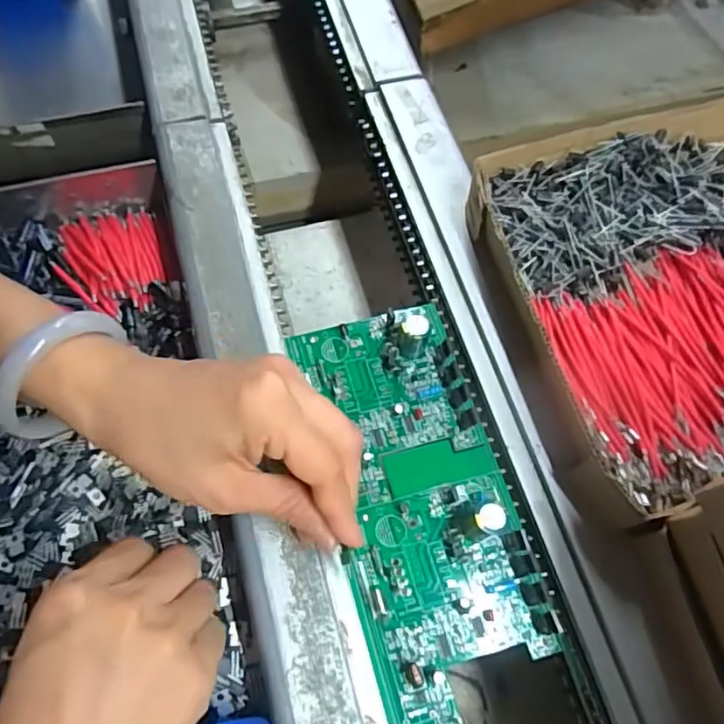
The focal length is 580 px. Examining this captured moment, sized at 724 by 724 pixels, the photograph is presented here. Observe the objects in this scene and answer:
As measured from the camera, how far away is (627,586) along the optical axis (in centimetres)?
28.1

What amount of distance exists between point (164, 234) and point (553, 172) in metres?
0.27

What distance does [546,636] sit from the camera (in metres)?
0.28

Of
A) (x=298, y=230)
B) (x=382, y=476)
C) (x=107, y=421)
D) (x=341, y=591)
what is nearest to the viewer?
(x=107, y=421)

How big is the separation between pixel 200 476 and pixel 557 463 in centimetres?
18.4

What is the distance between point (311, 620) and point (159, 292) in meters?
0.23

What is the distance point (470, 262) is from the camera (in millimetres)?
365

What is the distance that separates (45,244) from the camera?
1.342ft

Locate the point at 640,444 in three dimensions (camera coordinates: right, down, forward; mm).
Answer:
(138, 42, 292)

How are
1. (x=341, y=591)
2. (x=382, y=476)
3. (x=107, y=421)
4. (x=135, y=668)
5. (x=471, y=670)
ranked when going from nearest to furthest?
(x=135, y=668) → (x=107, y=421) → (x=341, y=591) → (x=382, y=476) → (x=471, y=670)

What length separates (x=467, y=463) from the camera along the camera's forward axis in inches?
12.57

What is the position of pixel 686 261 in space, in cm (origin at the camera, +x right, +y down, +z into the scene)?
(18.9, -5.7, 34.9)

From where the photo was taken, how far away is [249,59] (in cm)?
58.6

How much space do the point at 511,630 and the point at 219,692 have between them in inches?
5.96

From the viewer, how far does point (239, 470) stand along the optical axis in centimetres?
24.4

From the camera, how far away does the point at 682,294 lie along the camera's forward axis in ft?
1.14

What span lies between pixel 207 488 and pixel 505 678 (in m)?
0.26

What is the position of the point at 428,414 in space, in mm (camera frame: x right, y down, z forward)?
(37, 31, 330)

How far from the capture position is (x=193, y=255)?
0.35 metres

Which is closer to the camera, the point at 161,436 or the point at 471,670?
the point at 161,436

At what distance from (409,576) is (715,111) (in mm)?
346

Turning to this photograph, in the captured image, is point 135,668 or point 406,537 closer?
point 135,668
